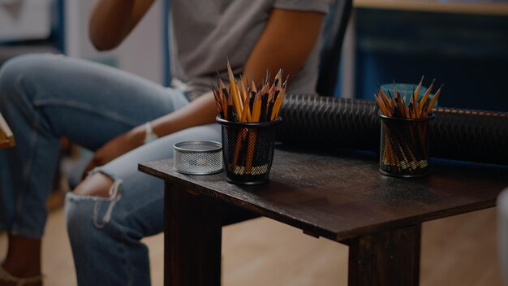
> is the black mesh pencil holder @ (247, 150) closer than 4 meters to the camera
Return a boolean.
True
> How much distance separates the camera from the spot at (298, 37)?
Depth: 2.43 meters.
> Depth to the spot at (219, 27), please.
Around 2.59 meters.
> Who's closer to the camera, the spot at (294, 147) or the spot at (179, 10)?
That would be the spot at (294, 147).
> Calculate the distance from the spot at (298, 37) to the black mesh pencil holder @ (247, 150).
About 0.62 meters, straight-line.
